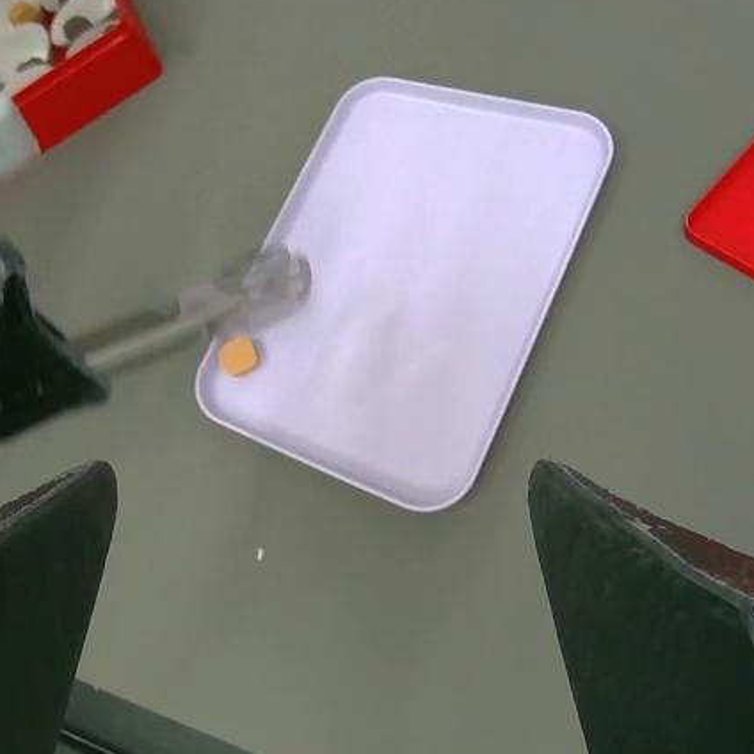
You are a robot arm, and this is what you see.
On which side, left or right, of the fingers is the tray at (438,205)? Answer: right
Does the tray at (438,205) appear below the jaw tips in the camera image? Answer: no
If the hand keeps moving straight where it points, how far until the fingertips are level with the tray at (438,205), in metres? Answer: 0.353
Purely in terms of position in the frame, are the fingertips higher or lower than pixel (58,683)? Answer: higher
